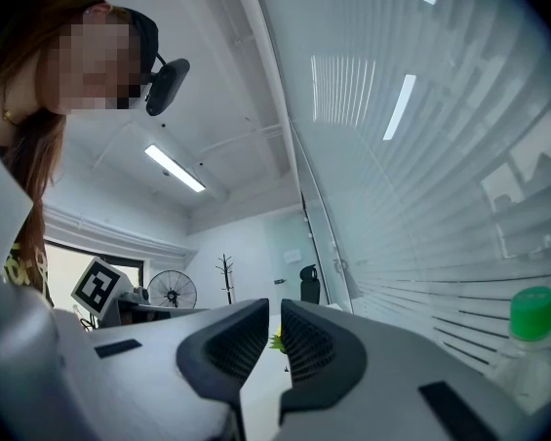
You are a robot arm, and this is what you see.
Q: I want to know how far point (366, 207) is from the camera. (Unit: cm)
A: Maybe 36.6 centimetres.
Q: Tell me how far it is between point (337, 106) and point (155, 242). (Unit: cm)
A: I get 303.2 centimetres.
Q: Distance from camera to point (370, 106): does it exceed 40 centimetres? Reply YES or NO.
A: NO.
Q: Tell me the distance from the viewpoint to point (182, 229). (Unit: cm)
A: I'd say 331.4 centimetres.
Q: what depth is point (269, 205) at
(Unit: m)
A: About 3.090 metres.
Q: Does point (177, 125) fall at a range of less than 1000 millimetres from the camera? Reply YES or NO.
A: NO.
